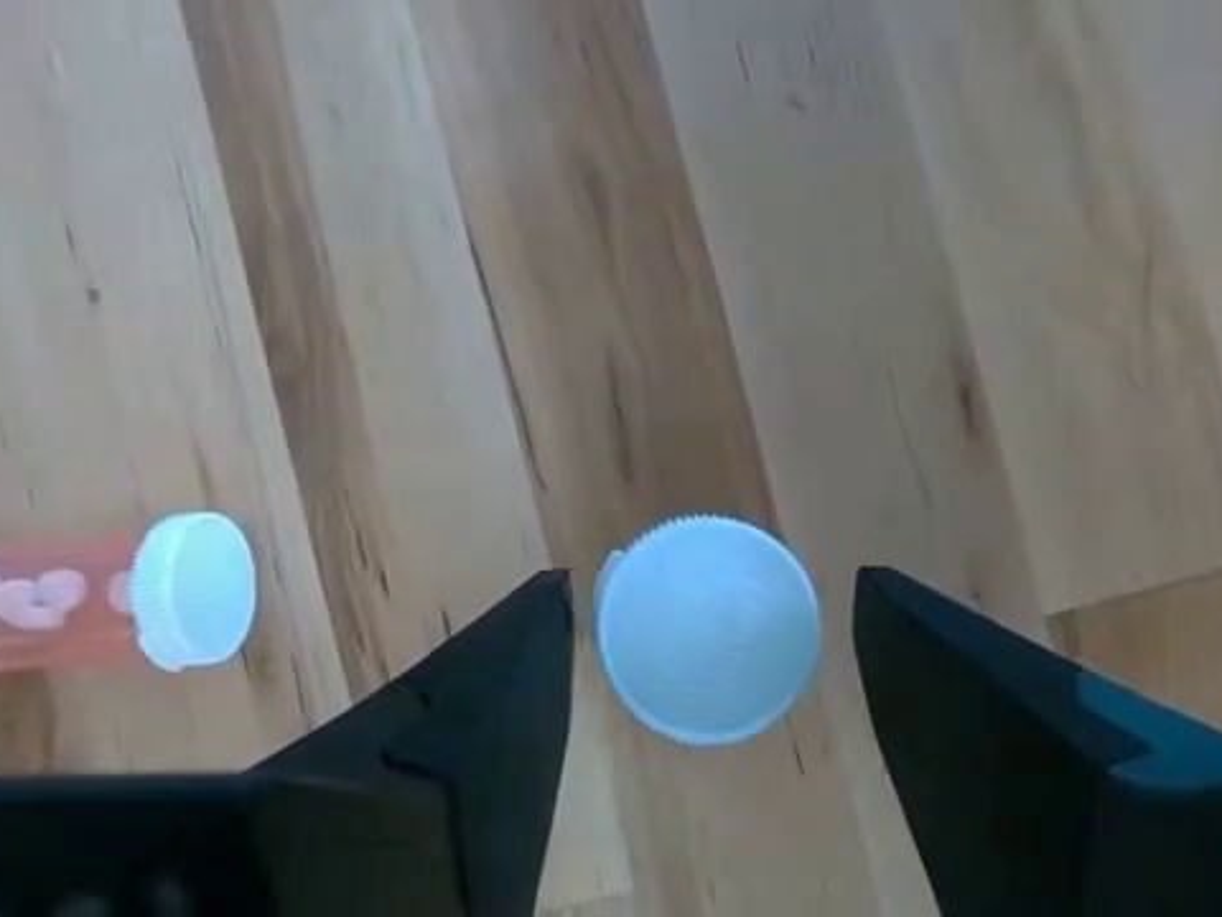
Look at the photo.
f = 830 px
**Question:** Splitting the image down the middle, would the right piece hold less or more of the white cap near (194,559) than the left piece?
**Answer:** less

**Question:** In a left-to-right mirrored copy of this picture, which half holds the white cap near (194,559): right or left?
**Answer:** right

